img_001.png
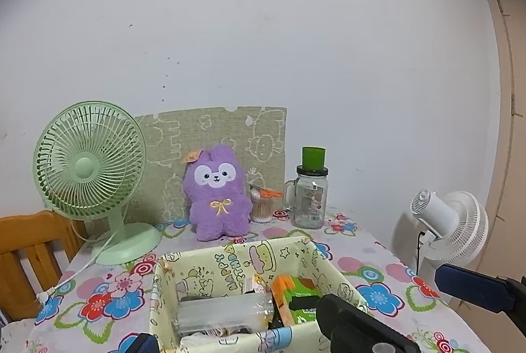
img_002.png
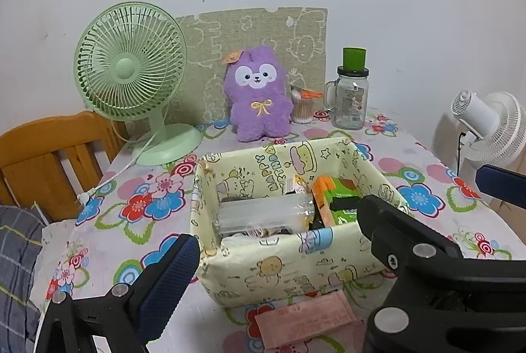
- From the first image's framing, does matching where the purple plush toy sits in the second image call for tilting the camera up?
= no
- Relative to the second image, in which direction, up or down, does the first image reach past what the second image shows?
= up
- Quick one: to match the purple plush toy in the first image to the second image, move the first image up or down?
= up
